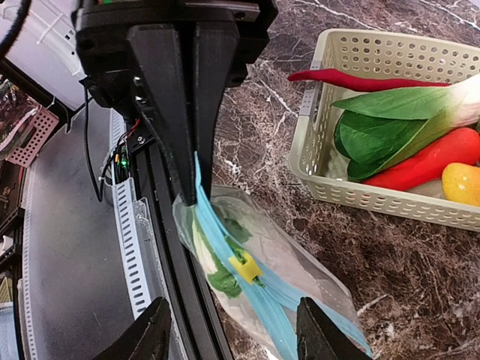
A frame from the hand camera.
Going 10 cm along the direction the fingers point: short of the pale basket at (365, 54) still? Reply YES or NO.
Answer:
YES
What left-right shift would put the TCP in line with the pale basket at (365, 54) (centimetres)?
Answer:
right by 17 cm
